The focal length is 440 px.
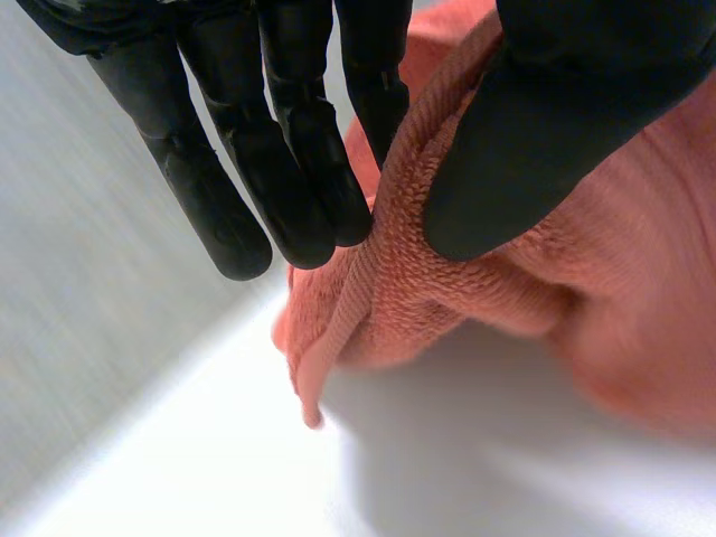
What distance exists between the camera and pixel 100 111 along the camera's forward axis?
606mm

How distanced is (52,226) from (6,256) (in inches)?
2.49

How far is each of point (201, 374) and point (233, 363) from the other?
0.259 ft

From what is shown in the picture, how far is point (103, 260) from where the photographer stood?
0.606m

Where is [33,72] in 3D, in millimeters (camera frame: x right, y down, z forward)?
(-427, -262, 570)

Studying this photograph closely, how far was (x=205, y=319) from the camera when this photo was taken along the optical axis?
2.203ft

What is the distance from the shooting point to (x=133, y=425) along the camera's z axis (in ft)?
2.040

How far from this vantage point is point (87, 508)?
518 mm

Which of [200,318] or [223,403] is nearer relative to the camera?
[223,403]

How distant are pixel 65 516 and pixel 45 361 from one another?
196 mm

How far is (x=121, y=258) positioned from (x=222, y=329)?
17.6cm

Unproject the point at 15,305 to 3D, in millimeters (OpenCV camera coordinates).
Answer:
(-442, 43, 559)

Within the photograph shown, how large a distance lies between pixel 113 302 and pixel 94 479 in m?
0.241

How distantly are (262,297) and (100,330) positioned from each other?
234 mm

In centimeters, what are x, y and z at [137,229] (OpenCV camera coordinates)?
(-31.9, -6.1, 62.8)

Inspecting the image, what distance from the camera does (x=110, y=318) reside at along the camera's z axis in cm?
61.0

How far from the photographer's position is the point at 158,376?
0.638 metres

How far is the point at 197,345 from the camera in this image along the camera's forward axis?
0.665m

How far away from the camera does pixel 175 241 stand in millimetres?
652

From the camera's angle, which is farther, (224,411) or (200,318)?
(200,318)
